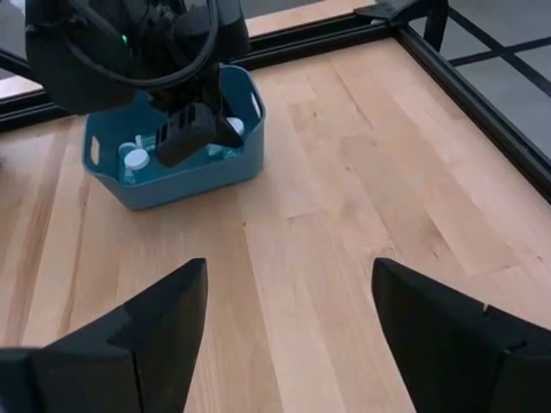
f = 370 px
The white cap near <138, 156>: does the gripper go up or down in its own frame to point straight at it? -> down
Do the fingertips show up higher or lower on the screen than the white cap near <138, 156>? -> lower
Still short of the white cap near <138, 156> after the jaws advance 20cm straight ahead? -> yes
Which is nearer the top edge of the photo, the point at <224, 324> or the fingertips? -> the fingertips
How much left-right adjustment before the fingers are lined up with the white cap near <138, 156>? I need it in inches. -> 5.4in left
